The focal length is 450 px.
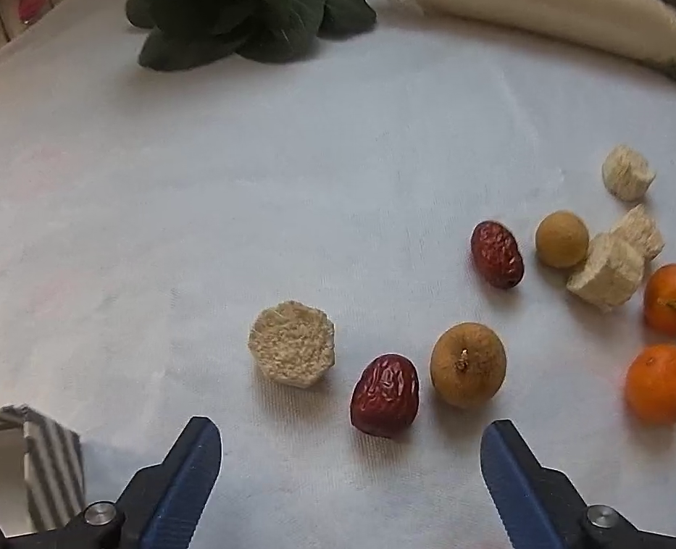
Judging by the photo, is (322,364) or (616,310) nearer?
(322,364)

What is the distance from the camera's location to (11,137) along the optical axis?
228mm

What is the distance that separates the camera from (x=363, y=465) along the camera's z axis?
136mm

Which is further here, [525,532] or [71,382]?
[71,382]

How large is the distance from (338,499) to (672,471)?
136mm

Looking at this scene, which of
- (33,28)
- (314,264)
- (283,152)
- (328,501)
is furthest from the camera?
(33,28)

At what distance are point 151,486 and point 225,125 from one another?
188 mm

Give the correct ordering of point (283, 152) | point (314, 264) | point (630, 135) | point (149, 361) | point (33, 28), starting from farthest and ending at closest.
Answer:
point (33, 28), point (630, 135), point (283, 152), point (314, 264), point (149, 361)

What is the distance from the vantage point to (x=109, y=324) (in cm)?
16.0

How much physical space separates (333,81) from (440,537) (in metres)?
0.232

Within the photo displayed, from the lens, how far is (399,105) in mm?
231

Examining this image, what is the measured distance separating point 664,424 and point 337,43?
0.912 ft

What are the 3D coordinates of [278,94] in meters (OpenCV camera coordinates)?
(-0.033, -0.101, 0.234)

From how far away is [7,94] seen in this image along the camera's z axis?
0.260m

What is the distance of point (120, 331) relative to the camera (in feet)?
0.520

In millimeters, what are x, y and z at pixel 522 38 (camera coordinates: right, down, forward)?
(139, -186, 288)

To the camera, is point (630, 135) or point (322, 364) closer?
point (322, 364)

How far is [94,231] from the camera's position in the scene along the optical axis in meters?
0.184

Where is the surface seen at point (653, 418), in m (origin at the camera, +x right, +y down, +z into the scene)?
(0.119, 0.051, 0.131)

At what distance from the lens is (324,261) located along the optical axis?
17.6cm

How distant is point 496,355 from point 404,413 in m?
0.035

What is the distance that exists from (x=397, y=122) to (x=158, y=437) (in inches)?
7.27

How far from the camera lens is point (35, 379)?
0.147 m
